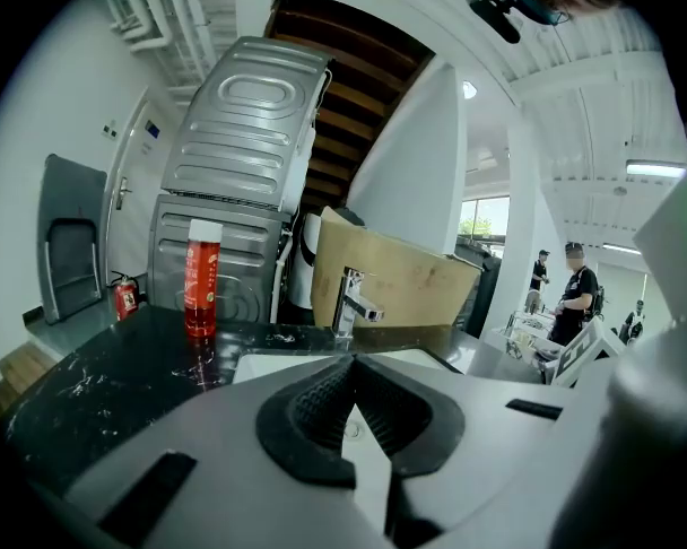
Where in the image do you see a grey ribbed metal appliance, and how far from the camera (in centimetres)? Answer: (250, 134), 46.7 cm
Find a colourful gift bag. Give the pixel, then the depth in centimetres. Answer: I can't spot any colourful gift bag.
